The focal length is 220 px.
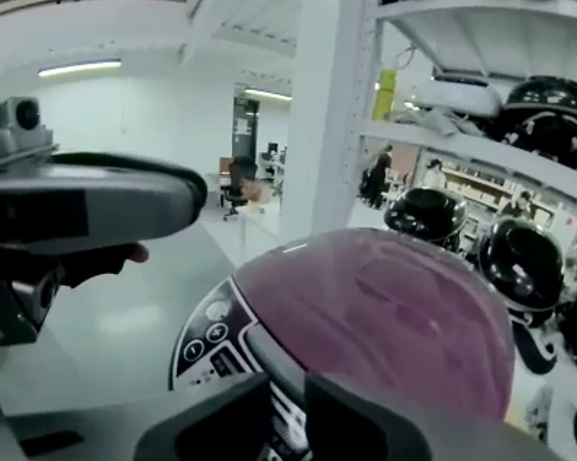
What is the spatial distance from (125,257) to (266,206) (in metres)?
1.75

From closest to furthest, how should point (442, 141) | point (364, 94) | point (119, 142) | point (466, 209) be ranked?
1. point (442, 141)
2. point (364, 94)
3. point (466, 209)
4. point (119, 142)

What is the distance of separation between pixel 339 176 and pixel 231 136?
3.84m

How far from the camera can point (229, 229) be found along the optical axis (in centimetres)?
334.2

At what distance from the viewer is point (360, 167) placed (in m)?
0.80

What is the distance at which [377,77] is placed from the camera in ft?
2.17

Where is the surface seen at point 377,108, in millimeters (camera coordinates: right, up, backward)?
(297, 422, -681)

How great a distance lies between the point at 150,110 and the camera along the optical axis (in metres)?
3.10

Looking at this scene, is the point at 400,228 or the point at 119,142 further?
the point at 119,142

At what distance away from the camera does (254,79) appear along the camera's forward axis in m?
4.09

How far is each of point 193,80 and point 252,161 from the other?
177.7cm

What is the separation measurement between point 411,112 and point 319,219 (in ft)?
1.60

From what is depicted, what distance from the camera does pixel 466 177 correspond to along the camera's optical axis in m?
4.08

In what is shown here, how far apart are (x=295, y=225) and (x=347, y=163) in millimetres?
328

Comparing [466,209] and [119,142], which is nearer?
[466,209]

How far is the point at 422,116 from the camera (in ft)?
1.79

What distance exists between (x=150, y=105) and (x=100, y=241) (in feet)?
13.95

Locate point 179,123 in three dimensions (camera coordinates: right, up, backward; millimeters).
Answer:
(-1862, 1876, -3447)

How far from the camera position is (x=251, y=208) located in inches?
75.07

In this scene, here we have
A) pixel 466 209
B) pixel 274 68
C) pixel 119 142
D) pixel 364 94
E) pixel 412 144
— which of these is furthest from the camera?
pixel 274 68

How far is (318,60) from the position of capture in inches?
26.58

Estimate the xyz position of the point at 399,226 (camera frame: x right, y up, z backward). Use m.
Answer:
(0.410, 0.021, -0.764)
